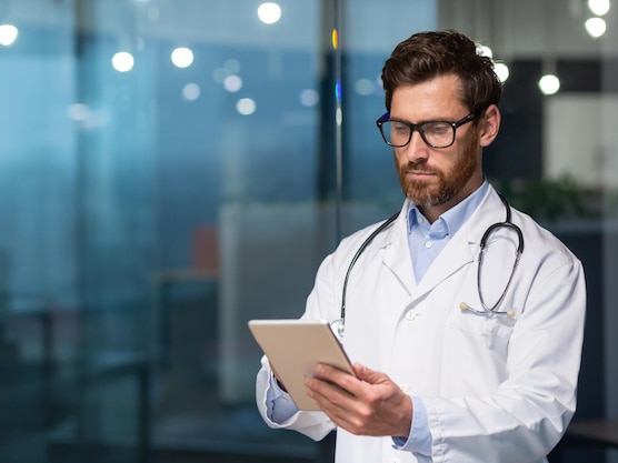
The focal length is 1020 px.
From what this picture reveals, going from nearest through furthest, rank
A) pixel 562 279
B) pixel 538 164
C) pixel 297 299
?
1. pixel 562 279
2. pixel 538 164
3. pixel 297 299

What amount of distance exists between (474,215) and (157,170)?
2.18 meters

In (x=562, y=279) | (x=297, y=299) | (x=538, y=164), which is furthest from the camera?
(x=297, y=299)

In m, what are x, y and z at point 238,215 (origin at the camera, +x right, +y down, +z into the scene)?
(-0.26, -0.06, 3.78)

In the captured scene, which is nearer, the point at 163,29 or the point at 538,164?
the point at 538,164

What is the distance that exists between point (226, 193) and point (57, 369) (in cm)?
91

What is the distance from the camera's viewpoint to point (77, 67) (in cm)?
377

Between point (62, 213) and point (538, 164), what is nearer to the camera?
point (538, 164)

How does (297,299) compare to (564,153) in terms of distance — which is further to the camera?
(297,299)

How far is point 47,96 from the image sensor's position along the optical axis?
374cm

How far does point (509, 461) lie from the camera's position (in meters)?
1.60

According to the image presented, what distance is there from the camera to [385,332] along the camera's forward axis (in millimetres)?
1823

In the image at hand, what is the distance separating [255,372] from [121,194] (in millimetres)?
837

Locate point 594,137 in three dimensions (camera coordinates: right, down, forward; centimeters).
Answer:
(77, -25, 276)

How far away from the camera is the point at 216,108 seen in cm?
380

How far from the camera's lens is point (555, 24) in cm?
279

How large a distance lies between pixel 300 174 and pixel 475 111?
1926 mm

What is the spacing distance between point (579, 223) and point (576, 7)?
1.93 feet

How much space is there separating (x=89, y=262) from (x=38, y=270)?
0.19 metres

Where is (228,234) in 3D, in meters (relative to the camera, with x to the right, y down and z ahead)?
(-0.30, 0.01, 3.80)

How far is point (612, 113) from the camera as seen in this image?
273cm

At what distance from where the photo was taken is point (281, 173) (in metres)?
3.72

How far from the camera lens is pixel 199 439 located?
12.6 feet
